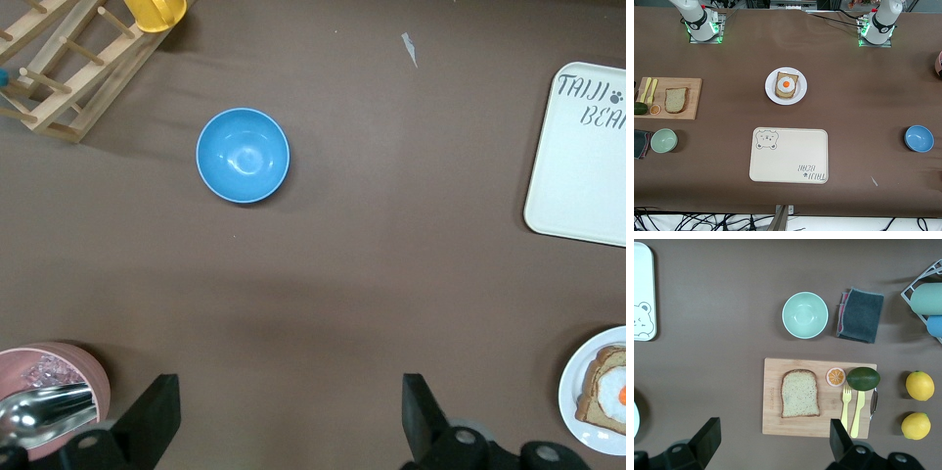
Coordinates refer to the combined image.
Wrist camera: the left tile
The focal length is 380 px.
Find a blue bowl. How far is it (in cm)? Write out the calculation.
Pixel: (242, 156)
Edges: (242, 108), (242, 203)
Span in the image = 203 − 108 = 95 px
Real span ≈ 13.6 cm
Depth = focal length × real span ÷ span in the image = 380 × 13.6 ÷ 95 = 54.4 cm
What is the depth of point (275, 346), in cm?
62.9
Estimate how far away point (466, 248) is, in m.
0.610
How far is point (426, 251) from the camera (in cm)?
61.1
